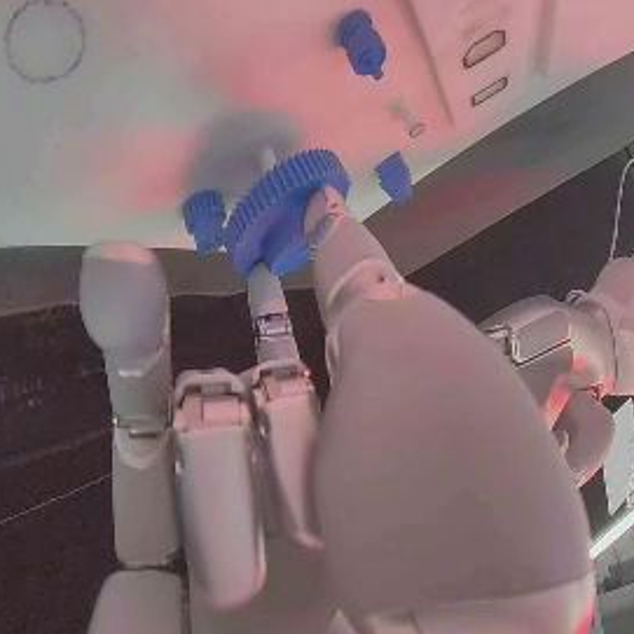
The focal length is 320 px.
Query: Checking: how far is point <506, 127> from my camera right now in mm?
Result: 212
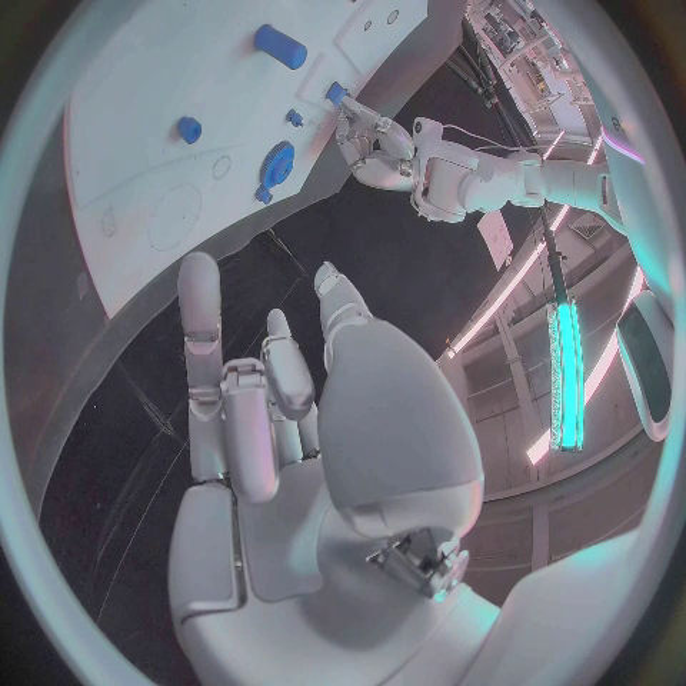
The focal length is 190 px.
Query: Checking: how far is point <478, 383> from my camera right now in mm?
Result: 2089
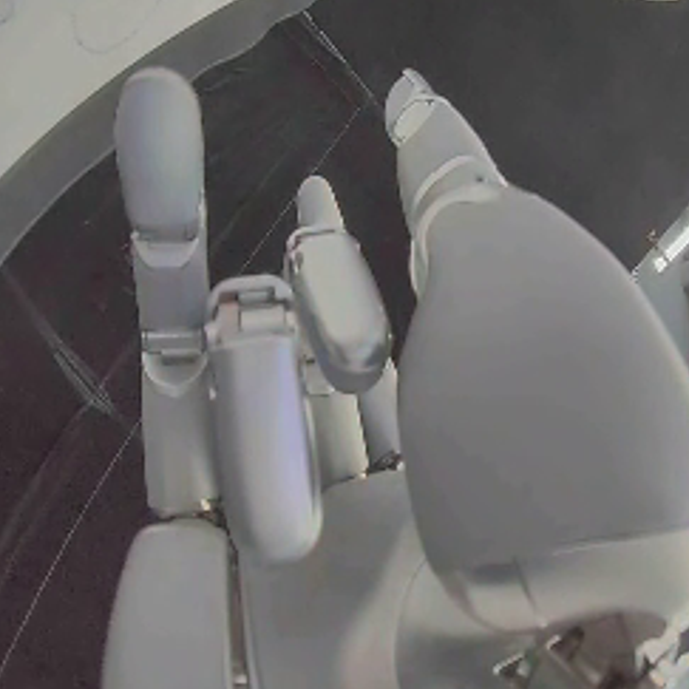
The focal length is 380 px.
Query: Checking: how far is point <548, 180> from my camera right now in mm?
Result: 919
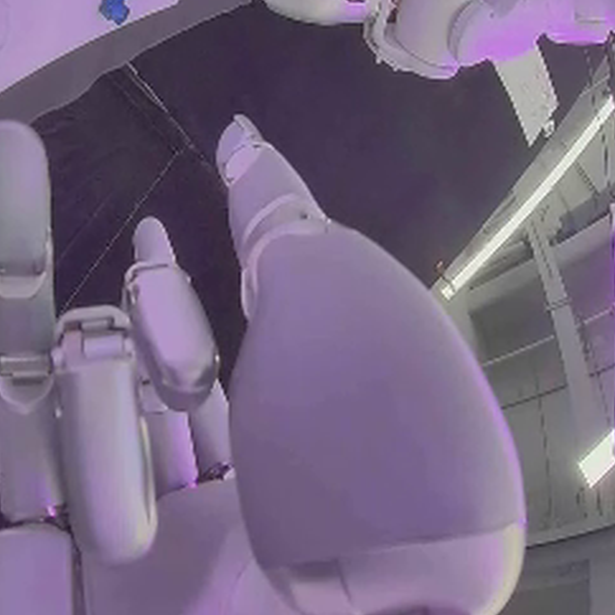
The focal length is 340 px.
Query: Checking: how far is point <115, 275> from my camera right now in mm?
Result: 713
